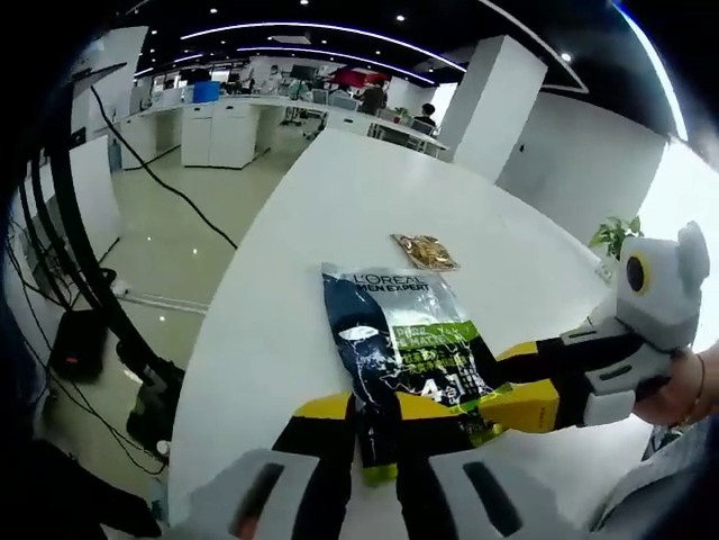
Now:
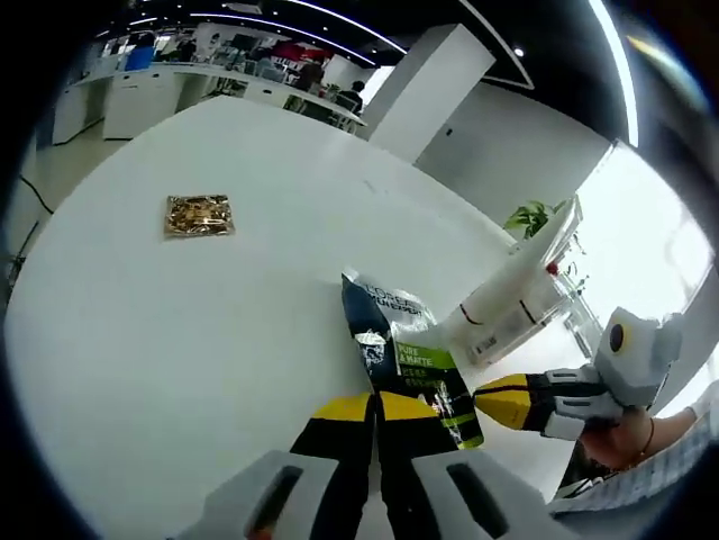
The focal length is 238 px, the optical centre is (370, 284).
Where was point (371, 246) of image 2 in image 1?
[528, 277]
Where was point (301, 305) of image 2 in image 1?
[518, 321]
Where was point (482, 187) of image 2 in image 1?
[561, 202]
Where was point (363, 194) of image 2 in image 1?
[501, 230]
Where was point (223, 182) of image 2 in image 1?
[421, 224]
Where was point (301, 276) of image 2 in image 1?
[509, 301]
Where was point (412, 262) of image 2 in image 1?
[550, 288]
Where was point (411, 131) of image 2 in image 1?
[489, 150]
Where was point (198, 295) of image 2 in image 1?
[468, 316]
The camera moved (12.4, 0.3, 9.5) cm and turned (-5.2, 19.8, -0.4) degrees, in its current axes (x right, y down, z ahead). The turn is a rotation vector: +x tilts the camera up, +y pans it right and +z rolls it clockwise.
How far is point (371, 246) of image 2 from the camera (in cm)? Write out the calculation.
Match in image 1: (528, 277)
Lens distortion: too large to triangulate
Estimated depth ≈ 27.4 cm
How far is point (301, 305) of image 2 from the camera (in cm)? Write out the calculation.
Match in image 1: (518, 321)
Lens distortion: too large to triangulate
Estimated depth ≈ 16.5 cm
